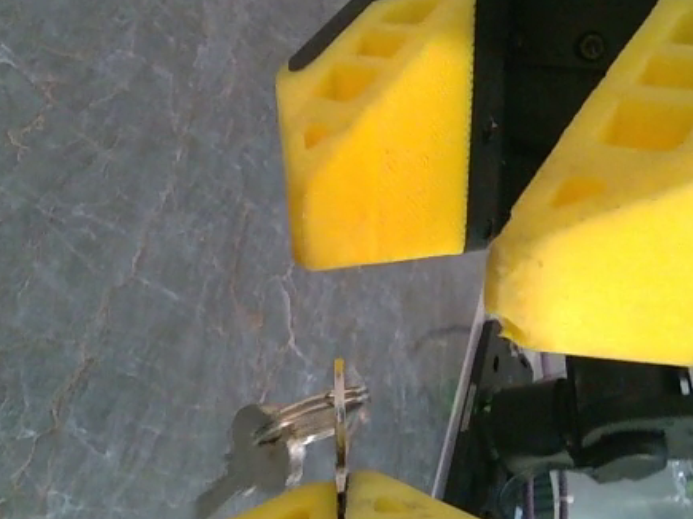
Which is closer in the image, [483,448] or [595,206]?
[595,206]

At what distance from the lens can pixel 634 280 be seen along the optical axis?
7.6 cm

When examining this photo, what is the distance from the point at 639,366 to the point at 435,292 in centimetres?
15.6

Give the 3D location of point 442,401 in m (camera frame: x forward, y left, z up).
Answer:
(0.433, -0.066, -0.099)

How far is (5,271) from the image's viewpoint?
23.6 centimetres

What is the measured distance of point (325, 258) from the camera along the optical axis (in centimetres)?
10.2

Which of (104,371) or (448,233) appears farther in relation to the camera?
(104,371)

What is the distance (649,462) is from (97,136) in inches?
13.72

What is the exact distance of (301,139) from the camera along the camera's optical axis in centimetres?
10.0

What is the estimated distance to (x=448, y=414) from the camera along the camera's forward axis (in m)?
0.434

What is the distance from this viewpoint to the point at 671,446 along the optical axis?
359 mm

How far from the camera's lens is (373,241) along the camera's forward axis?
111 mm

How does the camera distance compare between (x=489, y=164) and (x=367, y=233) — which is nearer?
(x=367, y=233)

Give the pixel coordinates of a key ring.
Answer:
(306, 421)

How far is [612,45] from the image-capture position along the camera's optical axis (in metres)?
0.129

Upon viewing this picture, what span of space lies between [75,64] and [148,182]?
63 mm

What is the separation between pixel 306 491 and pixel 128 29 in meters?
0.307

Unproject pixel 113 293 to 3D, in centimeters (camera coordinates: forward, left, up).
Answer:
(26.8, 10.0, -1.5)
